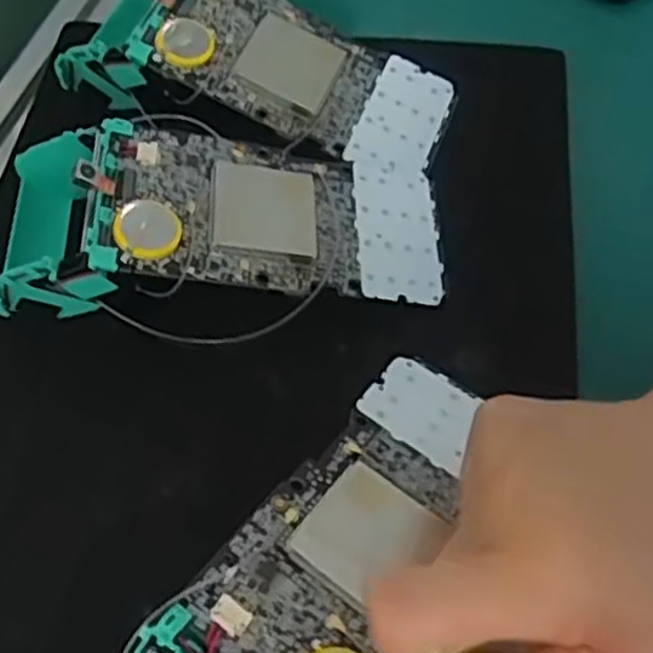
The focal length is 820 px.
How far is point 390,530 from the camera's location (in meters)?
0.25

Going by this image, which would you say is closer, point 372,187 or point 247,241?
point 247,241

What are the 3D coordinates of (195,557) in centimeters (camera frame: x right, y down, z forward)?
(-4.7, 8.2, 29.6)

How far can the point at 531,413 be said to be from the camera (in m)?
0.24

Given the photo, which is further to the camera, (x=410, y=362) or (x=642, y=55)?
(x=642, y=55)

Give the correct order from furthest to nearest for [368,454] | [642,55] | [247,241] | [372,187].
[642,55] → [372,187] → [247,241] → [368,454]

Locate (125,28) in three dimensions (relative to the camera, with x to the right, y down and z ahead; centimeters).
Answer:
(-10.1, -15.0, 39.9)

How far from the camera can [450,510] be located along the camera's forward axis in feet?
0.88

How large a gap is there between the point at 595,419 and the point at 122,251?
16.3 centimetres

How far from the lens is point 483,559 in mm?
201

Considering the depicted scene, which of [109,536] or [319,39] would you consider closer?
[109,536]

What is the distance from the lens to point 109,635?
0.28 m

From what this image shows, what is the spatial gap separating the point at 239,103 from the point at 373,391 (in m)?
0.14

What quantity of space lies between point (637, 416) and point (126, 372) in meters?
0.17

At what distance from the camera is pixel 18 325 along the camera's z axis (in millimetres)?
312

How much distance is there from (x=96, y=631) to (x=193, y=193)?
15.9cm

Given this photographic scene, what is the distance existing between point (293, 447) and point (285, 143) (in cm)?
12.4

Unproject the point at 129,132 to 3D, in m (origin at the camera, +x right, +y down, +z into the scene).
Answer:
(-0.077, -0.076, 0.311)

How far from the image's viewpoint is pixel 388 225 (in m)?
0.33

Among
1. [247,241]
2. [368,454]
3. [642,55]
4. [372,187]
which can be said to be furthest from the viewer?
[642,55]

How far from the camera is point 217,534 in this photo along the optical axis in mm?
298

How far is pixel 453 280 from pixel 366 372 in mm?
53

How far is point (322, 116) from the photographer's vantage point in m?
0.35
